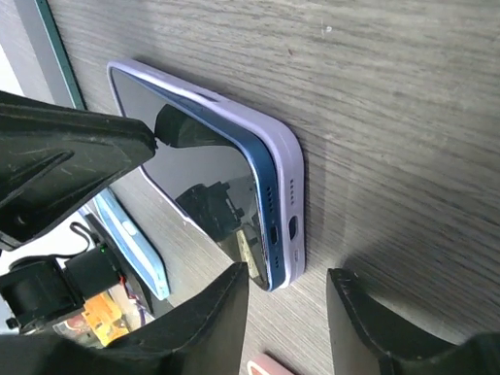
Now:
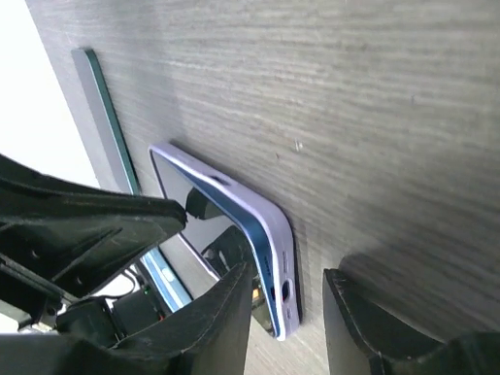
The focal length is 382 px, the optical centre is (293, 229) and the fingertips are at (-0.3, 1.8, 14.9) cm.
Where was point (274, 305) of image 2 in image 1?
[274, 248]
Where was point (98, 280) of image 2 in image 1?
[46, 221]
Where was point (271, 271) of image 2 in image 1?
[275, 205]
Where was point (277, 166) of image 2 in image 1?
[288, 67]
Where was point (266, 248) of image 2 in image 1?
[272, 173]
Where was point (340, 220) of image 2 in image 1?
[376, 131]
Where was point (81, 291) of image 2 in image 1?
[23, 234]
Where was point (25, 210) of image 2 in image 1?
out of view
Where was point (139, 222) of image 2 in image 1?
[96, 145]
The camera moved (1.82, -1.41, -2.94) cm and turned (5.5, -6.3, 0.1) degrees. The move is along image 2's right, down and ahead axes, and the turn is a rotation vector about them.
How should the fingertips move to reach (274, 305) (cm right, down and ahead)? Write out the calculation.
In image 1: (274, 248)
Lens distortion: small
With the camera's turn undone = (274, 248) rotated by (-5.5, 6.3, -0.1) degrees = (316, 285)
Parallax in x = 316 − 274 = 42 px
Pixels from centre = 316 − 293 = 23 px
Depth = (focal length × move right − pixels from centre × move ahead) ÷ parallax = (382 × 1.82 − 23 × (-2.94)) ÷ 42 = (695.24 − (-67.62)) ÷ 42 = 762.86 ÷ 42 = 18.2 cm
Right of the camera = (x − centre x) × depth ÷ focal length = (274 − 293) × 18.2 ÷ 382 = -0.9 cm
Down from the camera = (y − centre y) × depth ÷ focal length = (305 − 229) × 18.2 ÷ 382 = 3.6 cm
Offset = (right, down, depth) − fingertips = (-0.9, 3.6, 18.2) − (-0.3, 1.8, 14.9) = (-0.6, 1.8, 3.3) cm
Would closing now pinch that exact spot? no
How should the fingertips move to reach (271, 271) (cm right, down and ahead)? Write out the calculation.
In image 1: (275, 205)
Lens distortion: small
With the camera's turn undone = (275, 205) rotated by (-5.5, 6.3, -0.1) degrees = (317, 242)
Parallax in x = 317 − 271 = 46 px
Pixels from centre = 317 − 293 = 24 px
Depth = (focal length × move right − pixels from centre × move ahead) ÷ parallax = (382 × 1.82 − 24 × (-2.94)) ÷ 46 = (695.24 − (-70.56)) ÷ 46 = 765.8 ÷ 46 = 16.6 cm
Right of the camera = (x − centre x) × depth ÷ focal length = (271 − 293) × 16.6 ÷ 382 = -1.0 cm
Down from the camera = (y − centre y) × depth ÷ focal length = (271 − 229) × 16.6 ÷ 382 = 1.8 cm
Offset = (right, down, depth) − fingertips = (-1.0, 1.8, 16.6) − (-0.3, 1.8, 14.9) = (-0.7, 0.0, 1.7) cm
Would closing now pinch that exact spot? maybe
